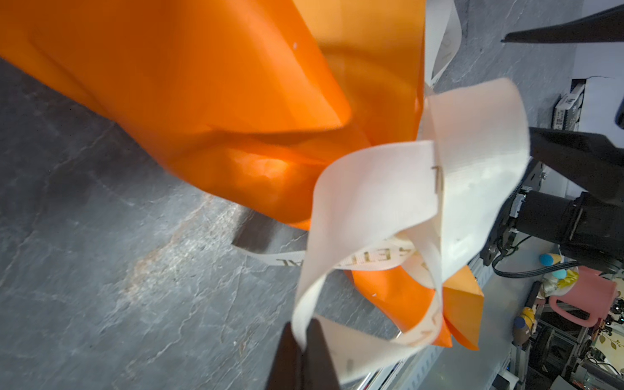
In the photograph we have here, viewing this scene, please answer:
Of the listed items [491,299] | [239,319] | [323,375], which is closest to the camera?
[323,375]

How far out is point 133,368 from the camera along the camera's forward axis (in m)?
0.146

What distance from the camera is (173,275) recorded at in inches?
5.71

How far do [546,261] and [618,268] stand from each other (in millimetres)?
370

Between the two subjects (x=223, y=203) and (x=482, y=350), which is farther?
(x=482, y=350)

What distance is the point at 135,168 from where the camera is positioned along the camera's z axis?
0.393 ft

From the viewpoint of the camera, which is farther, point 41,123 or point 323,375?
point 41,123

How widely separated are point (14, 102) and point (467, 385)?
0.714 metres

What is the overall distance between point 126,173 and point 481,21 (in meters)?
0.317

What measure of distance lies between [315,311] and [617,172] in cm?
20.0

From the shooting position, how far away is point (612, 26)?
5.82 inches

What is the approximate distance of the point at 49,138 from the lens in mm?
99

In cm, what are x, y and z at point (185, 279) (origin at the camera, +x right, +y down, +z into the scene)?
(-6.7, 4.2, 15.0)

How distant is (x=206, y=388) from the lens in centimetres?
17.9

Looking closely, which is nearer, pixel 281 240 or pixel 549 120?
pixel 281 240

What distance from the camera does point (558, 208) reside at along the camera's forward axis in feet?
1.350

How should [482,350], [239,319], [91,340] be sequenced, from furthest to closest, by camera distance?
[482,350]
[239,319]
[91,340]

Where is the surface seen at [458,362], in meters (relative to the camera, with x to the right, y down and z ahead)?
(0.239, 0.256, 0.501)

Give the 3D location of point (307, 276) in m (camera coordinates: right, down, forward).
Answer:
(-0.002, 0.023, 0.089)

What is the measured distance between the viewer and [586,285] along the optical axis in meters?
0.788

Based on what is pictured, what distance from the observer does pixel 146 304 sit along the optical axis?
0.141 meters

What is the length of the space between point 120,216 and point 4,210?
0.121 feet
